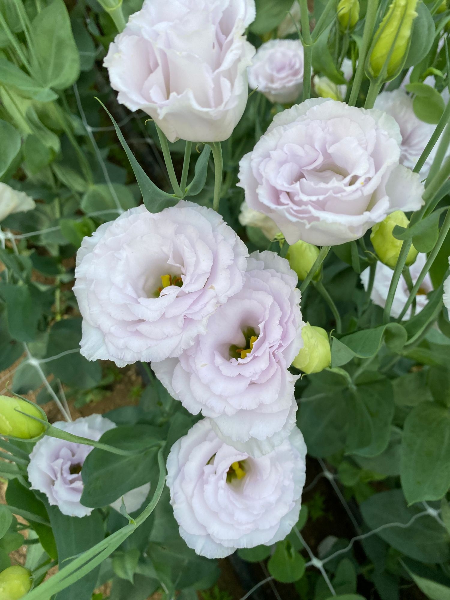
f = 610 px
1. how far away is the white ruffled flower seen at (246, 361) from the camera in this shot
244 millimetres.
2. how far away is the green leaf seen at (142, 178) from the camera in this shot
239 millimetres.
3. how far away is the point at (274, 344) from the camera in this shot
242 millimetres.
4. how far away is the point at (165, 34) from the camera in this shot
215 millimetres.
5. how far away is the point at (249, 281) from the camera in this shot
249 millimetres.
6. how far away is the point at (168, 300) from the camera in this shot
233 millimetres.
